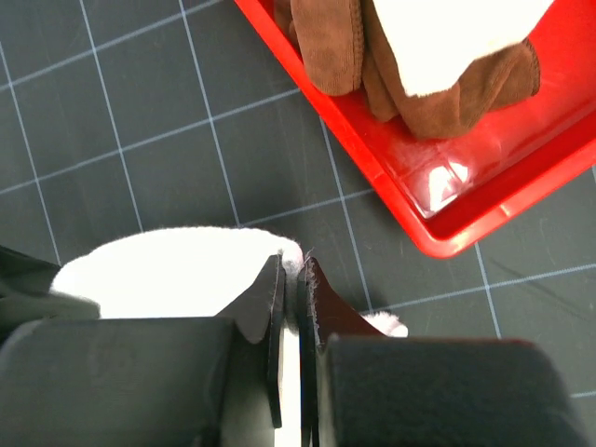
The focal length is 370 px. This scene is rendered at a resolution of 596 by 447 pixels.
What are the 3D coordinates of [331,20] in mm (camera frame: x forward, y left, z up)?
(209, -19, 117)

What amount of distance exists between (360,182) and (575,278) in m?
0.199

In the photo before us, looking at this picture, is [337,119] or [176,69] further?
[176,69]

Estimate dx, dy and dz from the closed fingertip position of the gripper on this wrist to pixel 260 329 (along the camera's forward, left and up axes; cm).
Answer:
(-7.3, 0.5, -0.4)

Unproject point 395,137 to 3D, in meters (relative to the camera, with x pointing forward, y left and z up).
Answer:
(0.319, -0.084, 0.075)

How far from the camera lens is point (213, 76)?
13.90 inches

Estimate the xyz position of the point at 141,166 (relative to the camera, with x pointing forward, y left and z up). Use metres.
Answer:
(0.373, 0.163, 0.058)

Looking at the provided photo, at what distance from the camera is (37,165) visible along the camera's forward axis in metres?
0.395

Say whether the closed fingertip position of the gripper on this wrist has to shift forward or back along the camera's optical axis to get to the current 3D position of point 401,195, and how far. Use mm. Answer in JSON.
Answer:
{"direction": "forward", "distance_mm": 102}

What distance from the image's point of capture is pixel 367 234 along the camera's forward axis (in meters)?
0.336

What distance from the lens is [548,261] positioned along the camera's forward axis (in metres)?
0.310

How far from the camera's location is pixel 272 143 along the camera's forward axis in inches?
13.65

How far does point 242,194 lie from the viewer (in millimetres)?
355

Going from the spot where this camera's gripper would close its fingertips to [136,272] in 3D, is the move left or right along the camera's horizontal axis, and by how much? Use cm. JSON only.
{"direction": "left", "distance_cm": 8.6}

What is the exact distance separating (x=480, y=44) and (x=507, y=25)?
0.063 feet

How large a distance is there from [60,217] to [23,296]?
18.5 centimetres

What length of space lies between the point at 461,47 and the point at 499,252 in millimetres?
198

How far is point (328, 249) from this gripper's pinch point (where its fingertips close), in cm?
19.6

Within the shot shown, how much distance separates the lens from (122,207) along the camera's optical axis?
0.379 metres

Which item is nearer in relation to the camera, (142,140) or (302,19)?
(302,19)

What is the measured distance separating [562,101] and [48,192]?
1.655 ft

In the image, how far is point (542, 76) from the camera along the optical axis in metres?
0.298

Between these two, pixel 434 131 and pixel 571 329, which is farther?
pixel 571 329

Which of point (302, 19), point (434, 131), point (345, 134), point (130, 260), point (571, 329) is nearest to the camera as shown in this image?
point (130, 260)

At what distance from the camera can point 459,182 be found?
31.5cm

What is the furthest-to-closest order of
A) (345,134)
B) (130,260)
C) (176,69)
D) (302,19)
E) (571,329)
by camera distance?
(176,69) → (571,329) → (345,134) → (302,19) → (130,260)

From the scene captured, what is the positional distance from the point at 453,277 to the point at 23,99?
0.480 metres
